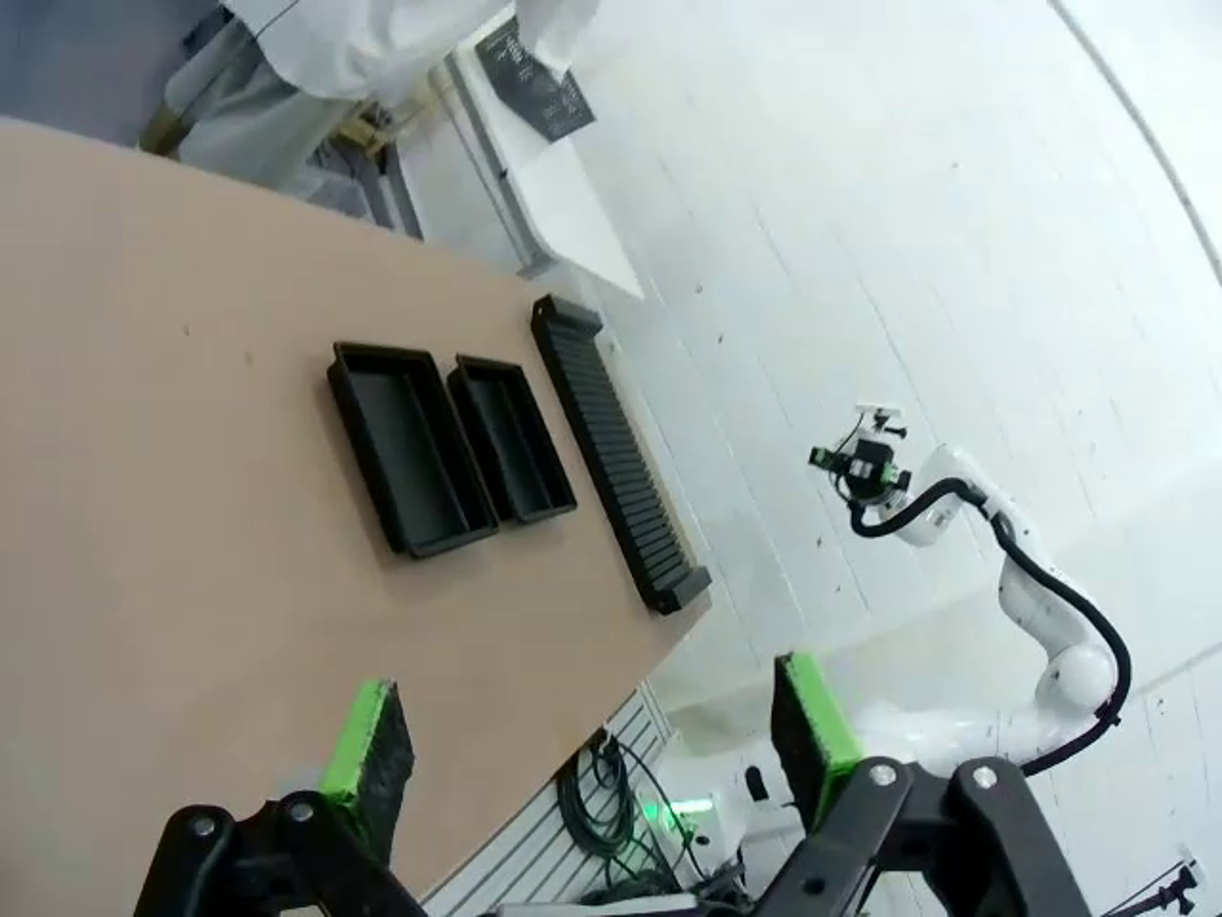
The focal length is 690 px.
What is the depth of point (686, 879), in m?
0.930
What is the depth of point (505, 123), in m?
1.379
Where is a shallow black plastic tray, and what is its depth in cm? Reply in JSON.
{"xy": [413, 453], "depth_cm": 60.8}
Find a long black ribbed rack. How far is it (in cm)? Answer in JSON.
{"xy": [566, 329], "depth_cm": 101.6}
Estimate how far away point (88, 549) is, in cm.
30.0
